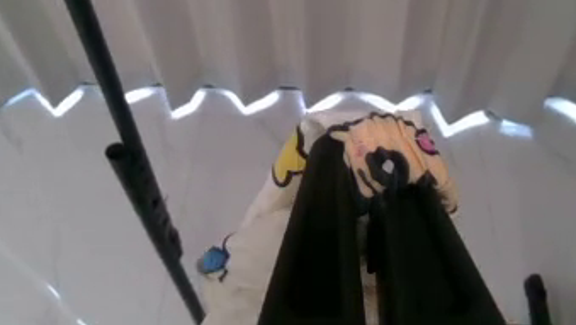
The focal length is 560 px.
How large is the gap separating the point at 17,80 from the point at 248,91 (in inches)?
25.77

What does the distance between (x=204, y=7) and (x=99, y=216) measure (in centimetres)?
58.7

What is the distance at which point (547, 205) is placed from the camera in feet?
4.58

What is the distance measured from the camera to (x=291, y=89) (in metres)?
1.59

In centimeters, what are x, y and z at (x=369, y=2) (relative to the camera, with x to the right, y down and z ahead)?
(19.0, -37.8, 130.3)

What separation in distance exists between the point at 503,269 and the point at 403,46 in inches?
23.53

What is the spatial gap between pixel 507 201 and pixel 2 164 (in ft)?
4.36

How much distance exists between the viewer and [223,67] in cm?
152.3

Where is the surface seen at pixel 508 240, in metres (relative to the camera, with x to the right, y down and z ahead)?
(0.544, 0.193, 1.356)

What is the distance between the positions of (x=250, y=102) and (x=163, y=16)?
349 millimetres

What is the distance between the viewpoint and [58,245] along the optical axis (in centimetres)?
138.0

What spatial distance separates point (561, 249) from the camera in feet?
4.40

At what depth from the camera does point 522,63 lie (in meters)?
1.38

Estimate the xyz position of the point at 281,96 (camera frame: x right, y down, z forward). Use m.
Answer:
(-0.022, -0.189, 1.582)

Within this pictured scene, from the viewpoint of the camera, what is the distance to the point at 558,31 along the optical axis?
1281 mm

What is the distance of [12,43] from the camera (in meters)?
1.44

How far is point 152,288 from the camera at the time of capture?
4.320 feet

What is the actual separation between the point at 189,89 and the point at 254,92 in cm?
18.8
